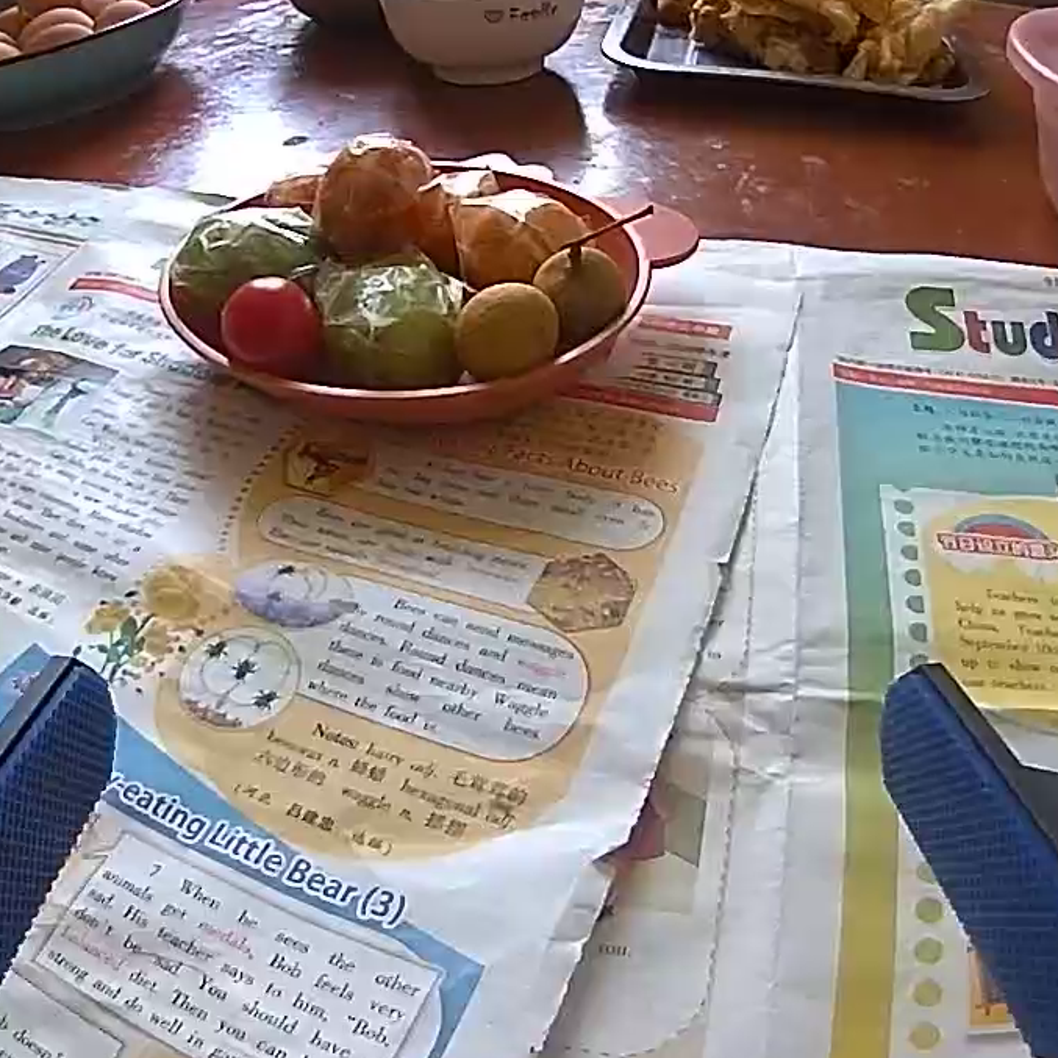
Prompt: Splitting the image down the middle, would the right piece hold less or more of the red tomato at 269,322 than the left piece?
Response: Less.

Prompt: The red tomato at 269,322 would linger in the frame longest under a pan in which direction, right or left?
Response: Left.

